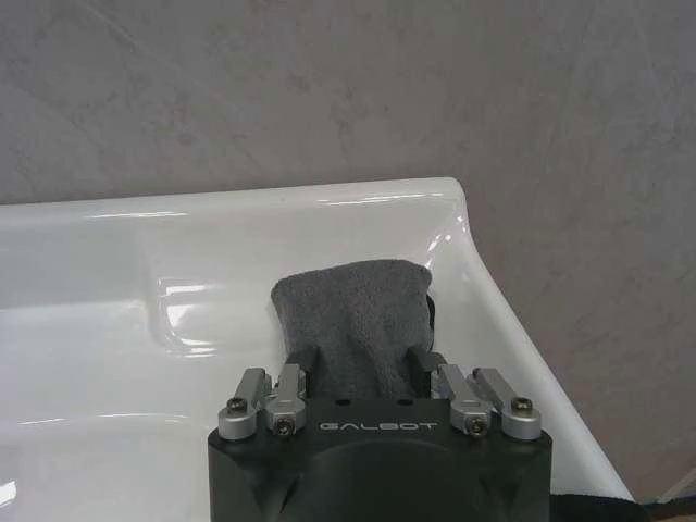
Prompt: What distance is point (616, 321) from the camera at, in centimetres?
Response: 46.3 centimetres.

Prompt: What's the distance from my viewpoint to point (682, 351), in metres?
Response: 0.517 metres.

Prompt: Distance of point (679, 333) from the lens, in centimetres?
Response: 49.3 centimetres.

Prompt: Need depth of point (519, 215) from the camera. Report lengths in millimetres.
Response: 354 millimetres.

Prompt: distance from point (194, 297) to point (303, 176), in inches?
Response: 4.4 inches.

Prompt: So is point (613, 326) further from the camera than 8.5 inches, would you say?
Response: Yes.

